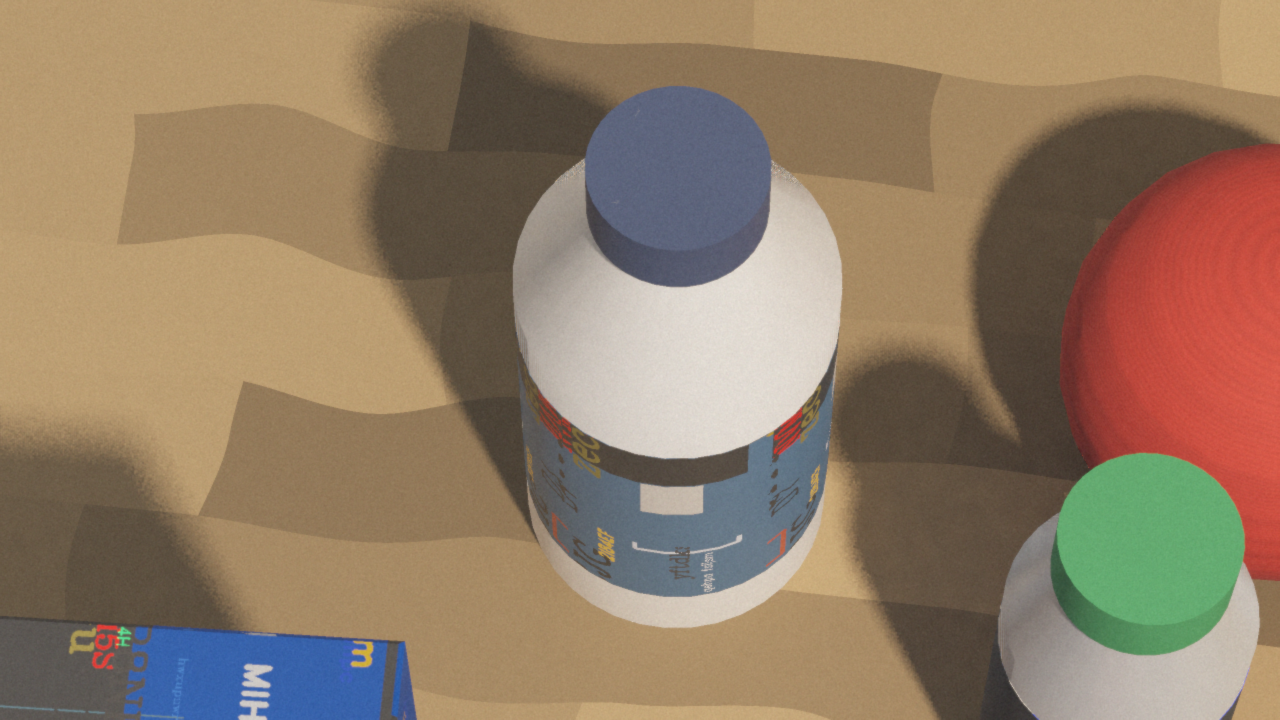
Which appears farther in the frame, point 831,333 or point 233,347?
point 233,347

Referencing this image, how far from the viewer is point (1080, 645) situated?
66.8 centimetres

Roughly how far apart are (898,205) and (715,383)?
0.433 ft

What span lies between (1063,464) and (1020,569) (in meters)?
0.09

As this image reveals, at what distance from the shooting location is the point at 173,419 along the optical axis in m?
0.78

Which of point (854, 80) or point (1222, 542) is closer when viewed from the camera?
point (1222, 542)

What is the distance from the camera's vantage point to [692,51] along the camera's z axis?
815mm

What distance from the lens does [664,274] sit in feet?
2.17

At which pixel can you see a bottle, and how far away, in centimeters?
(676, 363), 67.5 centimeters

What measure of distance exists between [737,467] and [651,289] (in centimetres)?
4.7

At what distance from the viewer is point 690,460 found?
2.277 ft

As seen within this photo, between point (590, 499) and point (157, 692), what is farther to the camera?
point (590, 499)

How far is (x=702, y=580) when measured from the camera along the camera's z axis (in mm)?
742

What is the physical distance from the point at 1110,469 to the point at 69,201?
0.778 feet

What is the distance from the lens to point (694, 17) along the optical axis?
0.82 meters

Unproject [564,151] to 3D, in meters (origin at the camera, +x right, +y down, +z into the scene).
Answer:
(-0.015, -0.041, 0.805)

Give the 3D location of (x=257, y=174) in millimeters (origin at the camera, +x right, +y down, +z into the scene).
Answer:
(-75, -36, 803)

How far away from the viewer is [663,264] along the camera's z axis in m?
0.66
